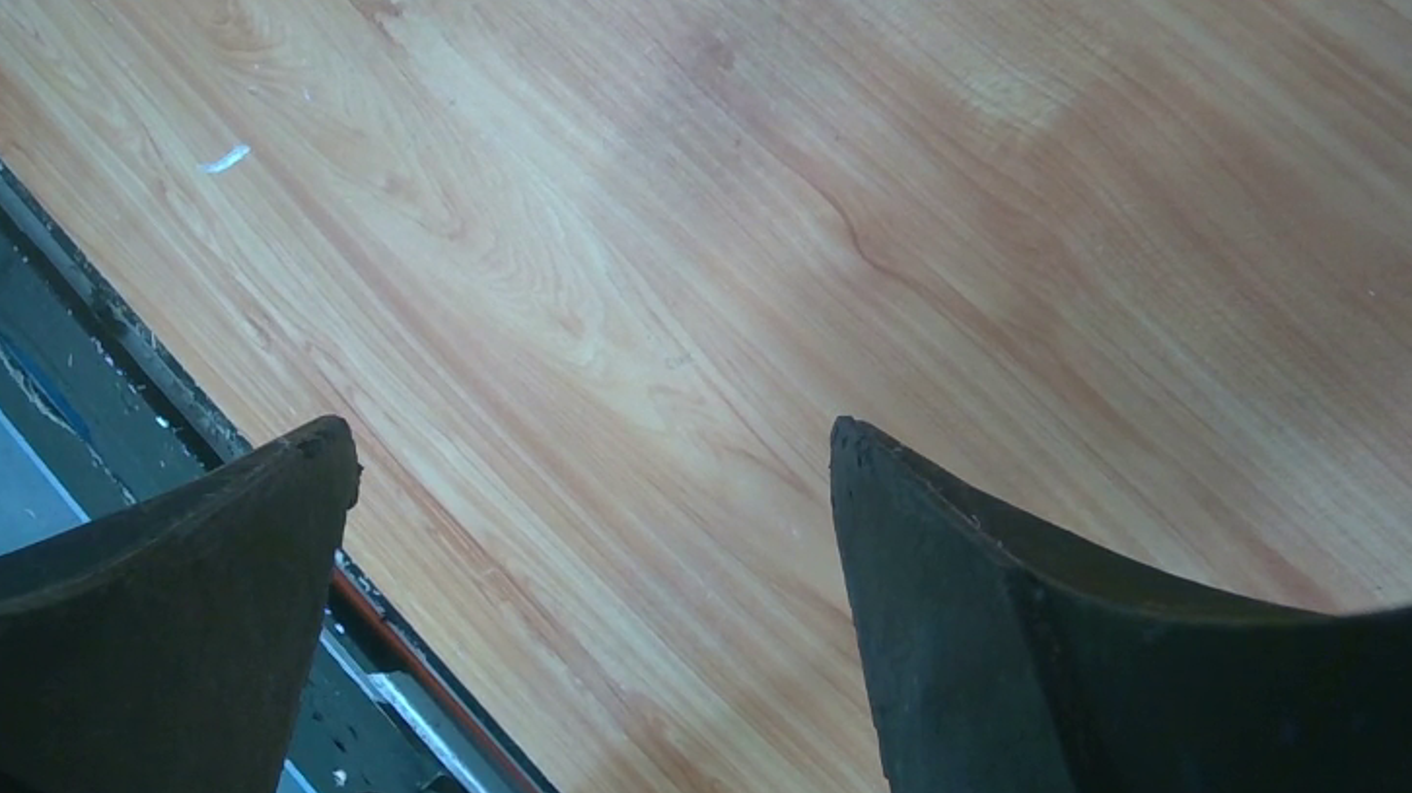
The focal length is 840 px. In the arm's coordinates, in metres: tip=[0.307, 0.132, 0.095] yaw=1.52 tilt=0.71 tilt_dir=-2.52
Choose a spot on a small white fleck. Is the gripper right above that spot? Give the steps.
Small white fleck: pixel (224, 162)
Going straight down, the gripper lands at: (749, 309)
Offset right in the picture: about -0.209 m
Offset up in the picture: about 0.027 m
Picture right, in the arm's axes = (cos(yaw), sin(yaw)) = (cos(1.52), sin(1.52)) = (0.051, 0.999)
Picture up, in the arm's axes = (-sin(yaw), cos(yaw)) = (-0.999, 0.051)
Move = offset right * picture right + offset up * picture up = -0.209 * (0.051, 0.999) + 0.027 * (-0.999, 0.051) = (-0.038, -0.207) m
Target = tip + move = (0.307, 0.132) + (-0.038, -0.207) = (0.269, -0.075) m
Length of the move = sqrt((-0.038)^2 + (-0.207)^2) = 0.210 m
Lined up (within 0.02 m)? 0.210 >= 0.02, so no
